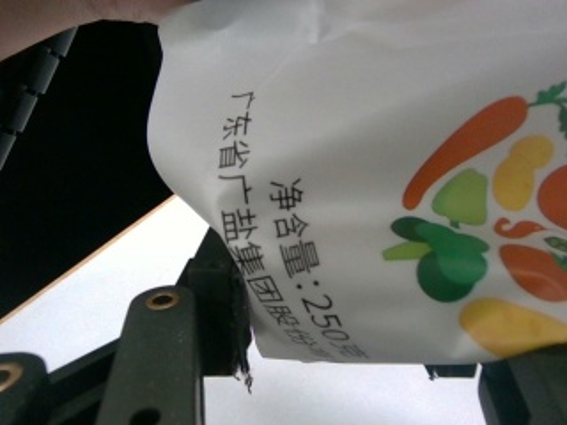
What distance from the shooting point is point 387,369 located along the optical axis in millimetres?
203

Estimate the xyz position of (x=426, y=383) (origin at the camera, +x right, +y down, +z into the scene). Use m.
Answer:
(0.071, 0.086, 0.191)

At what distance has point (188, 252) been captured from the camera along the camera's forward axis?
36.7cm

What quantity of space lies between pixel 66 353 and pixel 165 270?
9.8cm

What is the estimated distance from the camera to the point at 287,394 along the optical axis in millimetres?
207

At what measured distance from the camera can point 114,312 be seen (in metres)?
0.315

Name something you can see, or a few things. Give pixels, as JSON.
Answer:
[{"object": "packet", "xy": [449, 177]}]

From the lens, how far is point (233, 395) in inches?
8.48

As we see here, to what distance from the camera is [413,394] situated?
18.8 centimetres

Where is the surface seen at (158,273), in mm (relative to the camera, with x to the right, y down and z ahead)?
(-112, 55, 349)

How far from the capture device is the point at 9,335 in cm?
32.9

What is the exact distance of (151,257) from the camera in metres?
0.378
